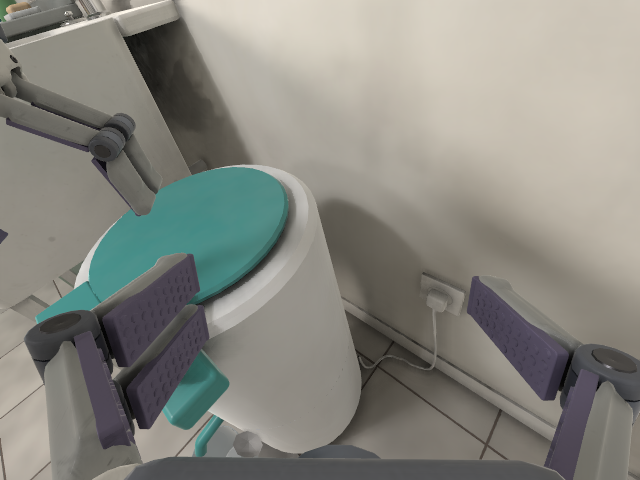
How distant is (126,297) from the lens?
0.09 metres

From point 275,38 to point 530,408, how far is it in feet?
2.91

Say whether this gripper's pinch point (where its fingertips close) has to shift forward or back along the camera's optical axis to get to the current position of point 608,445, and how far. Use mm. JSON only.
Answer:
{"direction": "back", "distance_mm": 72}

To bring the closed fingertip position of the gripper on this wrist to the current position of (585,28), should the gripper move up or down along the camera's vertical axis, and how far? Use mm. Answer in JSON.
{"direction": "up", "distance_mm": 193}

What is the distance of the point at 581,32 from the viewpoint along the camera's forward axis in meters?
0.23

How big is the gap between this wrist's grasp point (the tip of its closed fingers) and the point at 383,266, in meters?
0.54

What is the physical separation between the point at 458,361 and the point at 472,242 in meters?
0.42

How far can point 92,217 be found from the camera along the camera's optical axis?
57.6cm

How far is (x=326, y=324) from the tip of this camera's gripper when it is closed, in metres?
0.32

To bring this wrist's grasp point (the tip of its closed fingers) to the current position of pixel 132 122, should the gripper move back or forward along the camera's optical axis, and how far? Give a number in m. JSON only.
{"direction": "forward", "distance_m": 0.077}

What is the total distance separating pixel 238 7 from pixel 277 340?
0.50 meters

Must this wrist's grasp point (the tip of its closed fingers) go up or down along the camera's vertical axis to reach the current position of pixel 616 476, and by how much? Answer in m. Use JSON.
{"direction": "down", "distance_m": 0.020}

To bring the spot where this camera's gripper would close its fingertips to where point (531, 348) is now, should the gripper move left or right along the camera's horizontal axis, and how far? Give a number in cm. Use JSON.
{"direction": "right", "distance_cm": 5.9}

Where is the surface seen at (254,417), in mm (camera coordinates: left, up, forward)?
(104, -283, 456)

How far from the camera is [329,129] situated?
48.6 cm

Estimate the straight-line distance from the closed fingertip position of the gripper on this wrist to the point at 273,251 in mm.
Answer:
213

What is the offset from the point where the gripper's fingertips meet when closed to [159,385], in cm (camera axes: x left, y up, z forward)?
(6.2, -2.6, -3.0)

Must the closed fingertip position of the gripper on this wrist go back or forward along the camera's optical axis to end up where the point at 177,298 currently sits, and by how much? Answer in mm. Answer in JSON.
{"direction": "back", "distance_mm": 19}

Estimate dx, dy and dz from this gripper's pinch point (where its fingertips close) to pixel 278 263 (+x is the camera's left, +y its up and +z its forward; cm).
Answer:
(5.2, -0.1, 18.9)

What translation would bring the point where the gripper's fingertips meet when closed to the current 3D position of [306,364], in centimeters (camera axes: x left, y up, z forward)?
(2.6, -15.8, 29.1)
